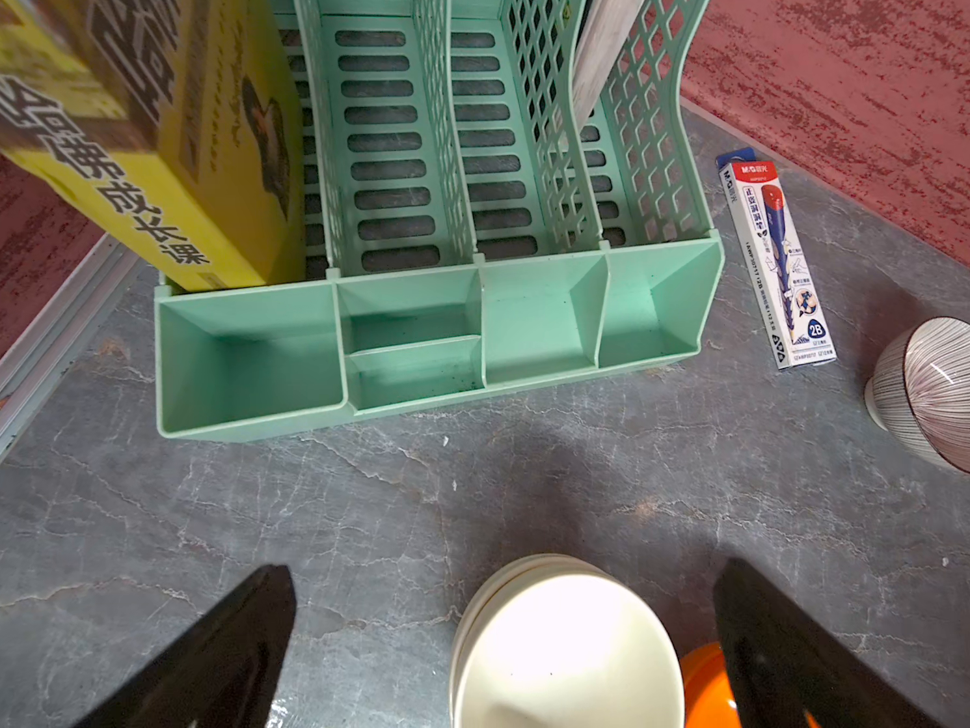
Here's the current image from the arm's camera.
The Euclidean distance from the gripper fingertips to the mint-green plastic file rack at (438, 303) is 21.0 centimetres.
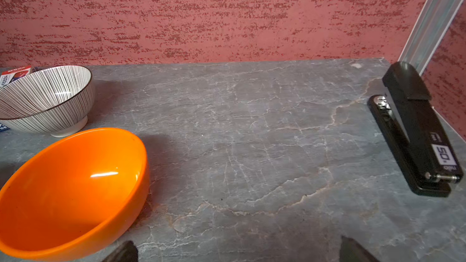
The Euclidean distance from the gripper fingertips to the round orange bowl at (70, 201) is 18.7 centimetres.
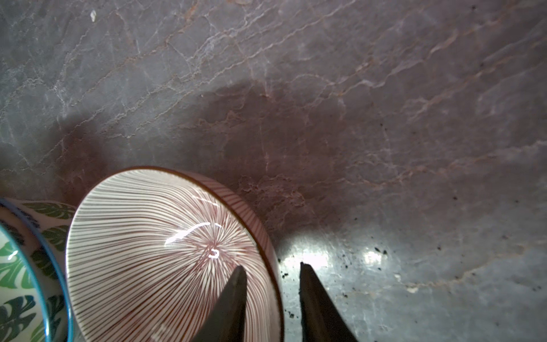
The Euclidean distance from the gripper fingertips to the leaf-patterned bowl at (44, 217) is 13.9 centimetres.
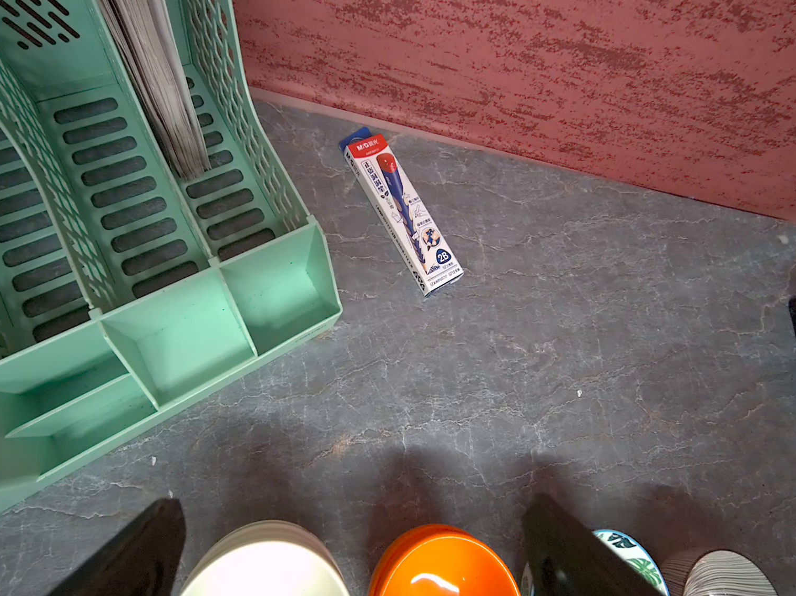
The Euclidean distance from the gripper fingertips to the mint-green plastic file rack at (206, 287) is 21.6 centimetres.
